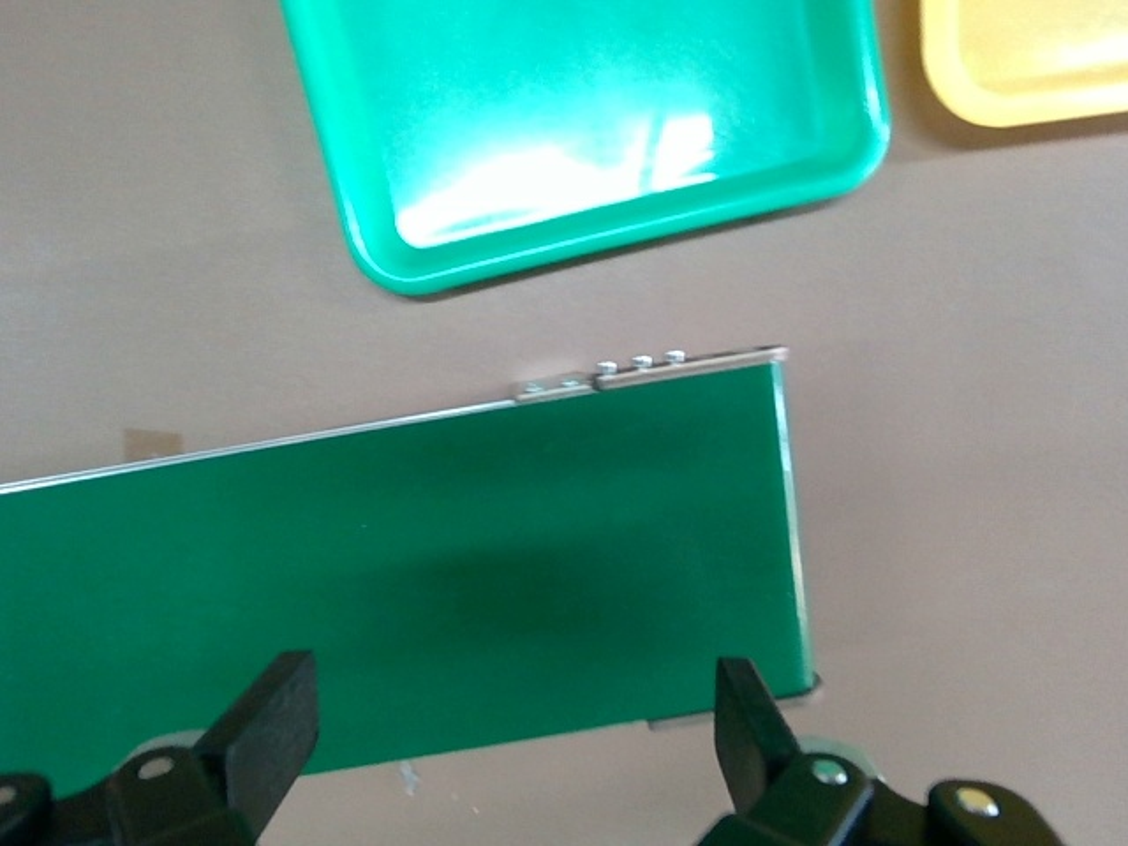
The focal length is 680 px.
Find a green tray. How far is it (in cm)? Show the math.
Location: (503, 136)
Edges: (323, 147), (885, 147)
Apparent size = 885 − 323 = 562 px
Actual size ≈ 25.5 cm
Depth = focal length × actual size ÷ apparent size = 680 × 25.5 ÷ 562 = 30.9 cm
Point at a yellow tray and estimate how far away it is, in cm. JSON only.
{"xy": [1009, 62], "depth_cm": 32.5}
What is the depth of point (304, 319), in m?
0.34
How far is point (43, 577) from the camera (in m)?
0.28
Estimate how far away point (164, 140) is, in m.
0.32
